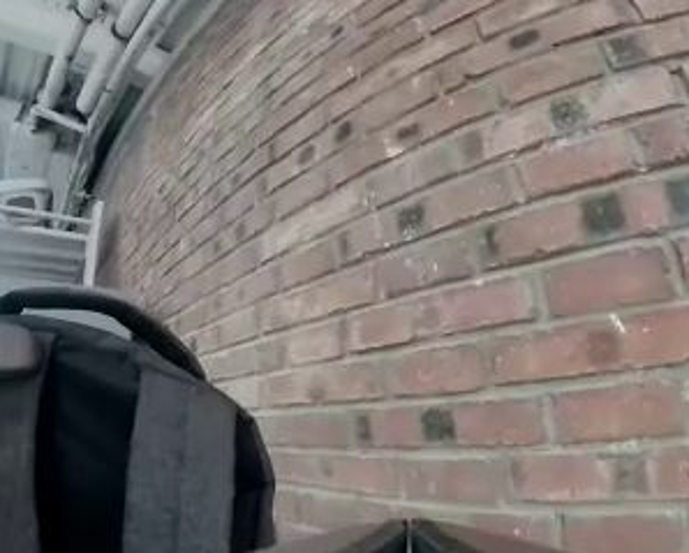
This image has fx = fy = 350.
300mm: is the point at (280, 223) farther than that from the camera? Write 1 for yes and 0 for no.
1
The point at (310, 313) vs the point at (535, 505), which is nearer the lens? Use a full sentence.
Between the point at (310, 313) and the point at (535, 505), the one that comes first in depth is the point at (535, 505).
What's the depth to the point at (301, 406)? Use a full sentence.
Along the camera's viewing axis, the point at (301, 406) is 473mm out.
